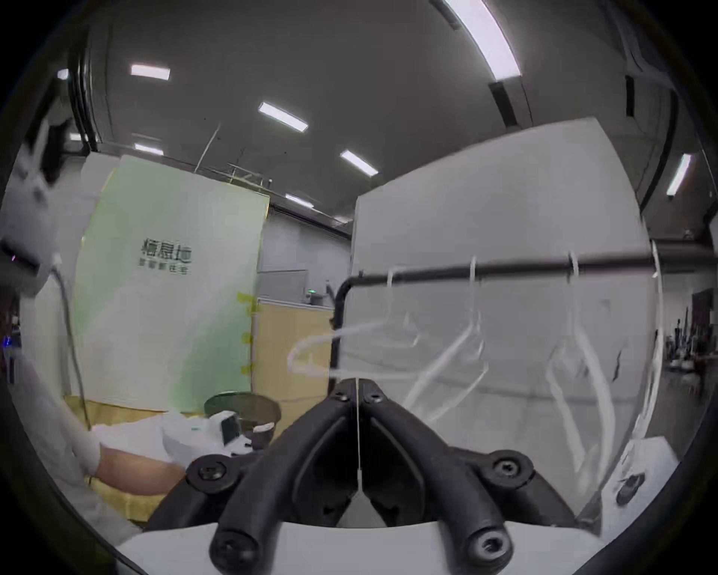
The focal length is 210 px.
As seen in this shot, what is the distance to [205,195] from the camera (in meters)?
0.995

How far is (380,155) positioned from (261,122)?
2851 millimetres

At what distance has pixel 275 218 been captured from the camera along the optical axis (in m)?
6.110

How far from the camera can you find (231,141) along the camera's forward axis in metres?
3.642

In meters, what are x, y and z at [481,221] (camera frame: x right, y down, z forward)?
(0.364, -0.199, 0.548)

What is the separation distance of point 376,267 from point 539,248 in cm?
64.4

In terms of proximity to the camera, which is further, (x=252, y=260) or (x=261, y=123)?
(x=261, y=123)

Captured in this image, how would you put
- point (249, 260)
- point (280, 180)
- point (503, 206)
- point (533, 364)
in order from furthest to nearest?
point (280, 180) → point (249, 260) → point (503, 206) → point (533, 364)

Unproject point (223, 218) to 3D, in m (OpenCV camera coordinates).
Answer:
(-0.826, -0.425, 1.077)

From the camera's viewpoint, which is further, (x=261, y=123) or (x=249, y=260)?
(x=261, y=123)

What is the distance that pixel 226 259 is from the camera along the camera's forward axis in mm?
1076

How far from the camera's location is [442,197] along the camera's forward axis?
69.3 cm

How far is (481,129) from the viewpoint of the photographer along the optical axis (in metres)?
3.204

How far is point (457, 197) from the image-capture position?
24.88 inches

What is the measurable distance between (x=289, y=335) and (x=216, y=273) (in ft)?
1.936

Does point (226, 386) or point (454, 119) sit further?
point (454, 119)

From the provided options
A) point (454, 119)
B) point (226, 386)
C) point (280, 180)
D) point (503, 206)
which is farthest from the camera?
point (280, 180)

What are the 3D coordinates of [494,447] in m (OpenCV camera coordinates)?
(0.376, 0.439, 0.398)

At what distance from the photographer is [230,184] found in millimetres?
1114

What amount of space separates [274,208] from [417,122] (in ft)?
15.835

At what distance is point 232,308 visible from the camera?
3.497ft

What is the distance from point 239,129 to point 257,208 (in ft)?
13.718

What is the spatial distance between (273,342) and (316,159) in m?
4.900
